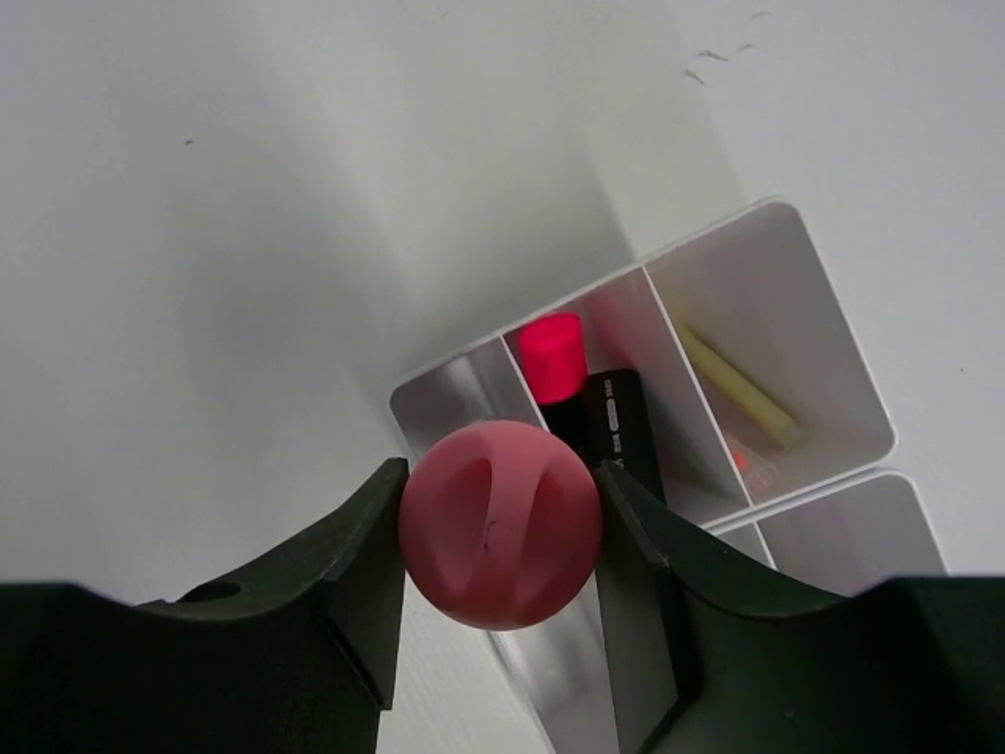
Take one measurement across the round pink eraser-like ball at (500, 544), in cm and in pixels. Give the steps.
Physical size ≈ 4.2 cm
Edges: (500, 420), (500, 630)
Apparent size = 630 - 420 = 210 px
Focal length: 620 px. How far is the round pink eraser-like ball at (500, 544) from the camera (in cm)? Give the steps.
Depth = focal length · physical size / apparent size = 620 · 4.2 / 210 = 12.4 cm
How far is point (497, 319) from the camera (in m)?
0.31
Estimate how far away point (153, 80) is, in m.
0.28
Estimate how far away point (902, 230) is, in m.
0.36
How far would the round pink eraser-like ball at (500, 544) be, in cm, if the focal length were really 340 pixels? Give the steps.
Depth = focal length · physical size / apparent size = 340 · 4.2 / 210 = 6.8 cm
